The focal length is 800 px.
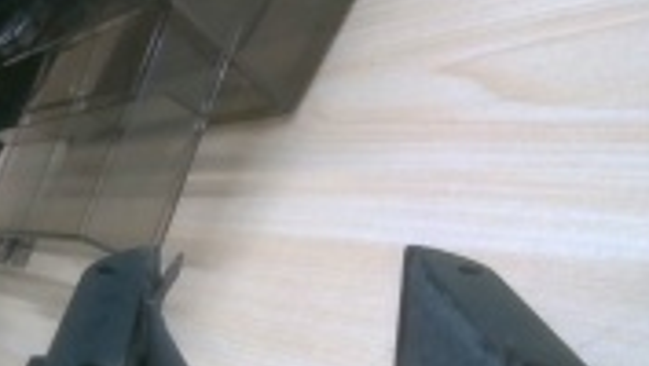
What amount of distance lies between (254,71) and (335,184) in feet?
0.21

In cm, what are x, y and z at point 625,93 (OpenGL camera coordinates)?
(7.7, 2.3, -22.4)

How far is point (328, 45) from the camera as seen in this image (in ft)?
1.11

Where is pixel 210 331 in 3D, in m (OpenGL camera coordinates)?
(-0.040, -0.052, -0.274)

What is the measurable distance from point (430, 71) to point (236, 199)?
0.289ft

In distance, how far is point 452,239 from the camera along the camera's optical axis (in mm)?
231

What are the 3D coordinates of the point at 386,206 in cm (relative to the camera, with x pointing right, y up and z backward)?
(1.9, -0.8, -25.6)

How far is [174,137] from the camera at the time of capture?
0.28 metres

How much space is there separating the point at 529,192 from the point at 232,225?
12.2 centimetres

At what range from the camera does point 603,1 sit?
0.820 ft

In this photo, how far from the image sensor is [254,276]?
10.94 inches

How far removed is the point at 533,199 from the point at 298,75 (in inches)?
5.29

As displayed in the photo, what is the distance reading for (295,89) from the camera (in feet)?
1.07

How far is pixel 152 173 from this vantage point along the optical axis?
0.893 ft

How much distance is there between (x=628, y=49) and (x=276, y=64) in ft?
0.44

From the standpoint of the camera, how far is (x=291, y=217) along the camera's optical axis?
0.28m

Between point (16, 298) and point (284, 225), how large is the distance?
189 millimetres

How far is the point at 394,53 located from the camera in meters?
0.30
